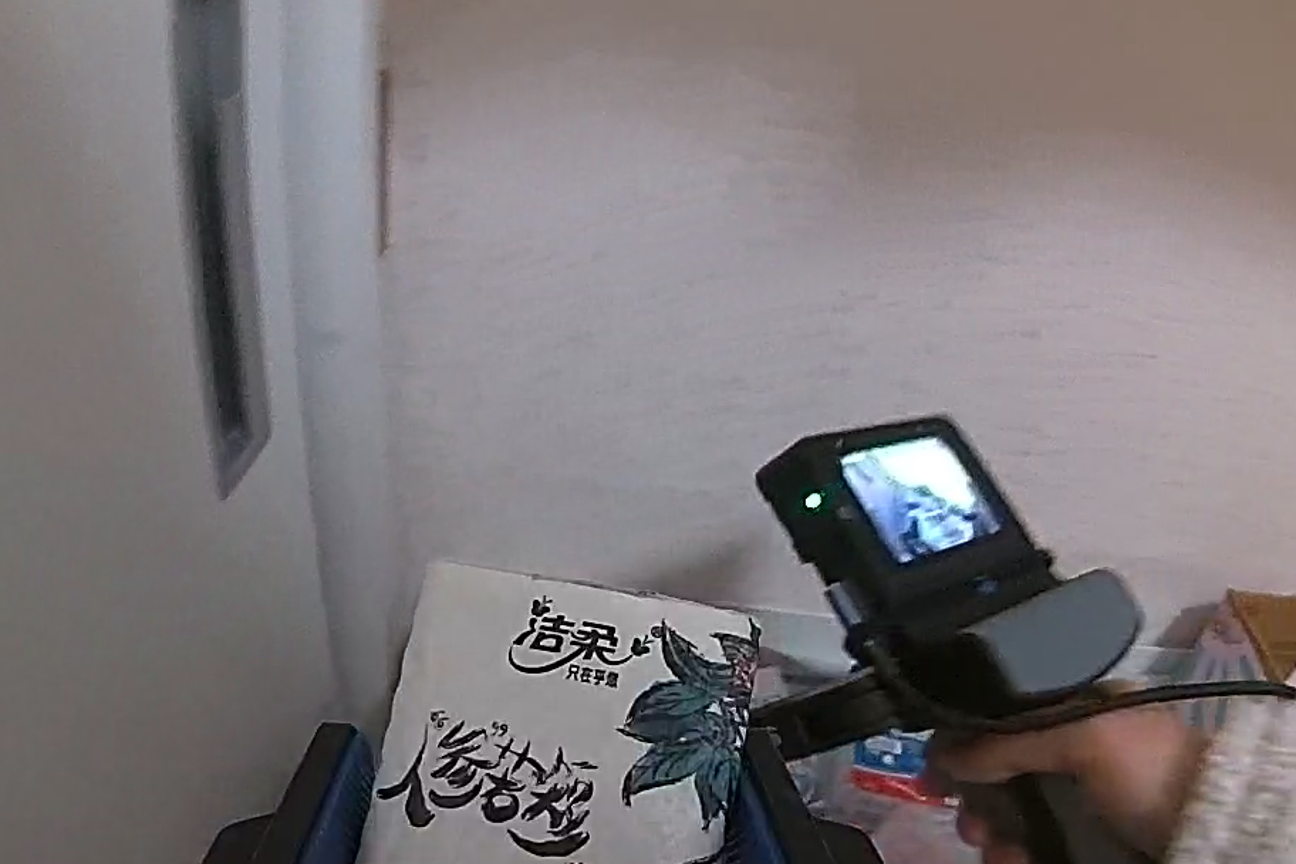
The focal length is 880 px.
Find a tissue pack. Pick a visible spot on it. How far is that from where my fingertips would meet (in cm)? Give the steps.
Where the fingertips would meet: at (542, 769), depth ≈ 13.1 cm
Tissue pack: at (546, 824), depth ≈ 10.1 cm
Ahead = object depth - fingertip depth = 10.1 - 13.1 = -3.0 cm
Right of the fingertips ≈ 0.1 cm
Down from the fingertips ≈ -0.1 cm
Total distance = sqrt(ahead^2 + right^2 + down^2) = sqrt((-3.0)^2 + 0.1^2 + (-0.1)^2) = 3.0 cm
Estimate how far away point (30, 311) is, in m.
0.179
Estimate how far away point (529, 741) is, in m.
0.106
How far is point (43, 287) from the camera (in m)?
0.183
